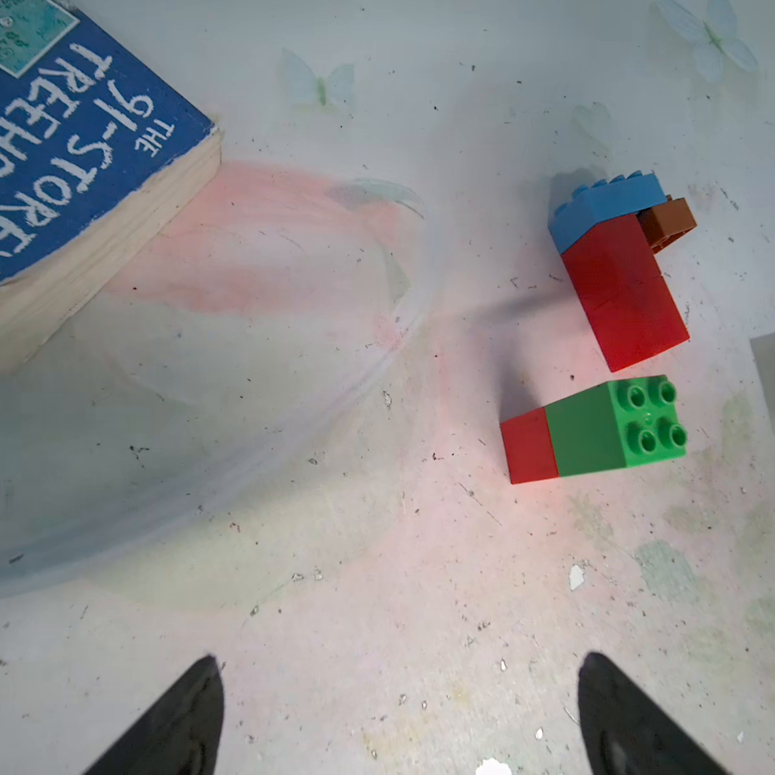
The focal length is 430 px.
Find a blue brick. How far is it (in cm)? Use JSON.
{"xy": [601, 203], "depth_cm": 25.0}
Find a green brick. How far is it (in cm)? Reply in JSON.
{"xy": [614, 426], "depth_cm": 16.7}
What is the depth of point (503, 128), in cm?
27.9
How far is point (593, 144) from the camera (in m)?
0.303
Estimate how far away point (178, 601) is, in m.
0.176
